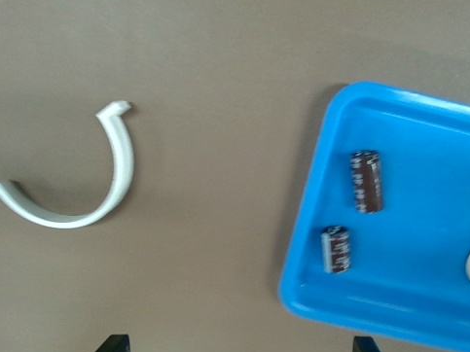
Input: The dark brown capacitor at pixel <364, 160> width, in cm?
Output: About 2.8cm.
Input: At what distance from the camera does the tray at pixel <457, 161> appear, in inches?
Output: About 15.7in.
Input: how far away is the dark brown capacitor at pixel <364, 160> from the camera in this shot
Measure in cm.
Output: About 37.7cm.
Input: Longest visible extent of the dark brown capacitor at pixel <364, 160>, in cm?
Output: About 6.4cm.
